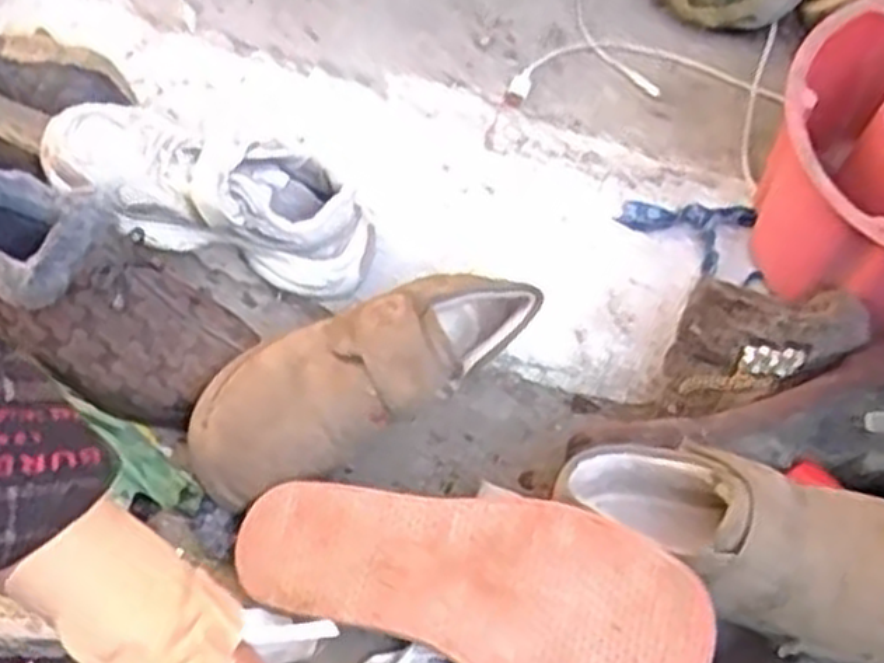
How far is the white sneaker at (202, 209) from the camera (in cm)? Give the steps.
Edges: (42, 136), (373, 248)
Real span across the line of sight ≈ 24.6 cm
Span in the image = √((373 − 42)² + (248 − 136)²) = 349 px
Focal length ≈ 1070 px
Distance from the camera = focal length × real span ÷ span in the image = 1070 × 24.6 ÷ 349 = 75.4 cm
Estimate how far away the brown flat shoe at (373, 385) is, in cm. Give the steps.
Edges: (187, 452), (541, 304)
Real span across the line of sight ≈ 24.8 cm
Span in the image = √((541 − 187)² + (452 − 304)²) = 384 px
Distance from the camera = focal length × real span ÷ span in the image = 1070 × 24.8 ÷ 384 = 69.1 cm
